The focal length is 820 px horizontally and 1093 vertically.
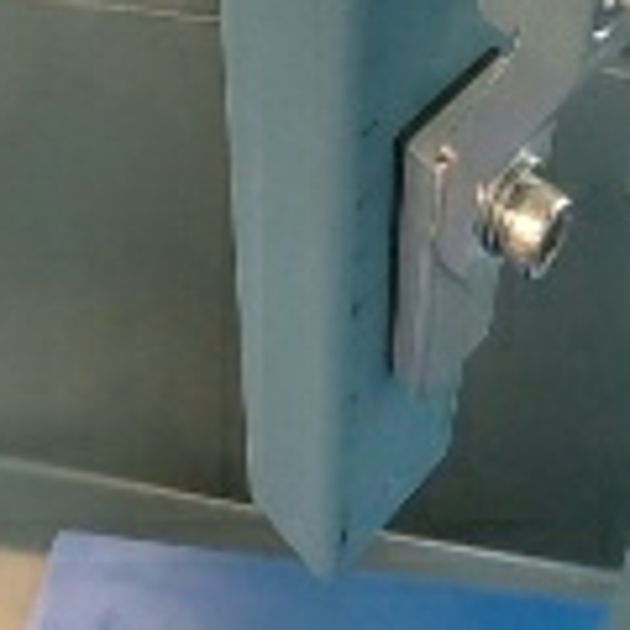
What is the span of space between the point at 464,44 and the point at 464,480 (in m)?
0.21

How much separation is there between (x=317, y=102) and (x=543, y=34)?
31 millimetres

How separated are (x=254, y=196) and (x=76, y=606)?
0.502 feet

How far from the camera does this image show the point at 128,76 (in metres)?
0.30

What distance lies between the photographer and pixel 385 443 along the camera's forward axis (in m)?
0.17

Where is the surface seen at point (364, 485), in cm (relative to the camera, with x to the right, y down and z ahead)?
(1.0, 2.7, 16.8)

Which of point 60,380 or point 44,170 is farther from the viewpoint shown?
point 60,380

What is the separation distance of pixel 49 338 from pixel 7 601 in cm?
7.9

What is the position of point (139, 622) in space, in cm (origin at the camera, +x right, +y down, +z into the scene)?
(-5.4, 7.1, 24.6)

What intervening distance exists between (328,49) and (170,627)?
0.556ft

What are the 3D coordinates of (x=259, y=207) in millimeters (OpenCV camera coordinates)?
(-9, -13, 137)

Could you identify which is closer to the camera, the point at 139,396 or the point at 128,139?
the point at 128,139

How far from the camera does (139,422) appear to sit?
0.34m

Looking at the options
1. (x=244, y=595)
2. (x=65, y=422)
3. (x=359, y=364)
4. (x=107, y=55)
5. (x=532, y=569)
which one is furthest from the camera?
(x=65, y=422)

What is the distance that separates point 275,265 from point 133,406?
20.8 cm

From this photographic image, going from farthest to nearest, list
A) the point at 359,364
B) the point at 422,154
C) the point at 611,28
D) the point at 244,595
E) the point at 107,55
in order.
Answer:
the point at 107,55 > the point at 244,595 > the point at 359,364 > the point at 422,154 > the point at 611,28

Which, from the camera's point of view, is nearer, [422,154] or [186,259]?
[422,154]

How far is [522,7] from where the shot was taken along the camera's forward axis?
10.9cm

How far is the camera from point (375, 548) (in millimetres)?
326

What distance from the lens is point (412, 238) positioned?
133 millimetres

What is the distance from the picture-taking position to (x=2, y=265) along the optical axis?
32.6cm

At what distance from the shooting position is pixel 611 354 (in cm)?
29.8

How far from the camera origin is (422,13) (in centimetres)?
11.7
